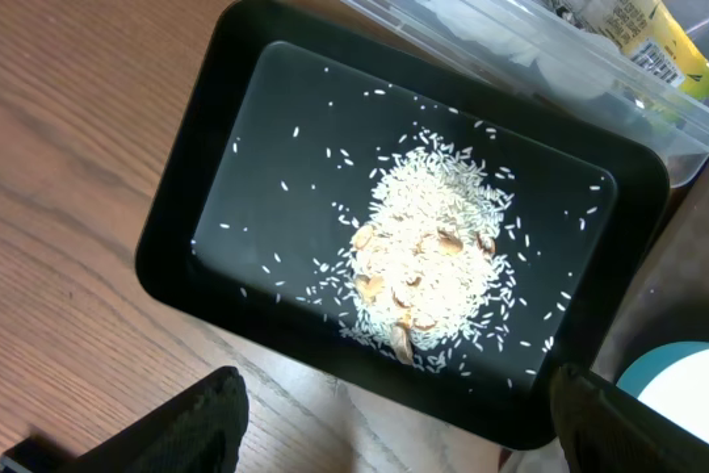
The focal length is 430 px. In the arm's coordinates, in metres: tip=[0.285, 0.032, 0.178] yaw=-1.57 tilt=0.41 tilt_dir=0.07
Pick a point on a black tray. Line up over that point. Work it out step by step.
Black tray: pixel (236, 153)
Going straight down, the gripper lands at: (402, 278)
Gap right in the picture ~ -0.111 m
Gap up in the picture ~ 0.081 m
Picture right, in the arm's axes = (cos(yaw), sin(yaw)) = (cos(-1.57), sin(-1.57)) = (0.001, -1.000)
Picture up, in the arm's axes = (-sin(yaw), cos(yaw)) = (1.000, 0.001)
Move = gap right * picture right + gap up * picture up = -0.111 * (0.001, -1.000) + 0.081 * (1.000, 0.001) = (0.081, 0.111) m
New position = tip + move = (0.285, 0.032) + (0.081, 0.111) = (0.366, 0.143) m
Length of the move = sqrt(0.081**2 + 0.111**2) = 0.137 m
Already lined up (within 0.02 m)? 0.137 >= 0.02, so no
